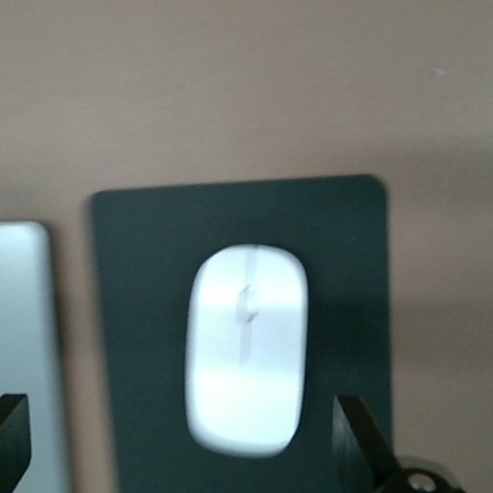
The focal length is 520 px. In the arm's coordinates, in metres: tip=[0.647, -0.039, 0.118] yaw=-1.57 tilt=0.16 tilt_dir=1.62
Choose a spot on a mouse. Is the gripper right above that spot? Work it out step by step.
Mouse: pixel (246, 349)
Where the gripper would land: (228, 326)
Offset right in the image ~ 0.010 m
Offset up in the image ~ -0.012 m
Image right, in the arm's axes = (cos(yaw), sin(yaw)) = (cos(-1.57), sin(-1.57)) = (0.001, -1.000)
Image up, in the arm's axes = (-sin(yaw), cos(yaw)) = (1.000, 0.001)
Move = offset right * image right + offset up * image up = 0.010 * (0.001, -1.000) + (-0.012) * (1.000, 0.001) = (-0.012, -0.010) m
Target = tip + move = (0.647, -0.039) + (-0.012, -0.010) = (0.635, -0.049) m
Distance to move = sqrt((-0.012)**2 + (-0.010)**2) = 0.016 m
Lined up (within 0.02 m)? 0.016 < 0.02, so yes
